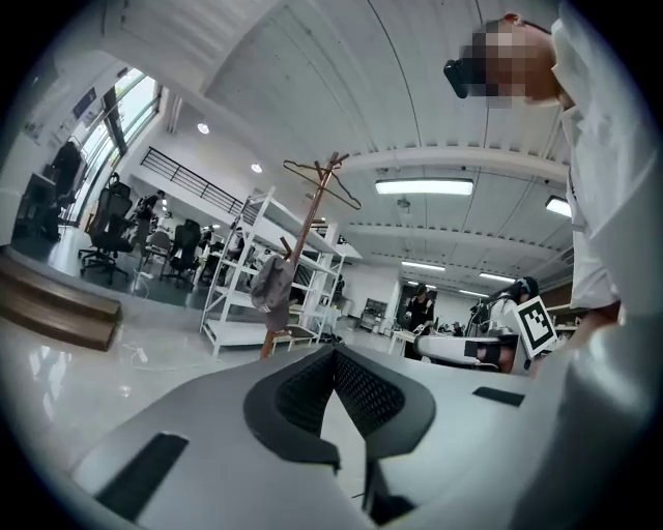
Quick one: the surface at (438, 303) or the surface at (350, 224), which is farther out from the camera?
a) the surface at (350, 224)
b) the surface at (438, 303)
b)
How far away does the surface at (306, 229) sit from the point where this was shot?
a) 2.86m
b) 1.34m
c) 0.63m
d) 0.30m
c)
Hey, which is nearer the camera, the surface at (321, 266) or the surface at (333, 139)?
a) the surface at (333, 139)
b) the surface at (321, 266)
a)
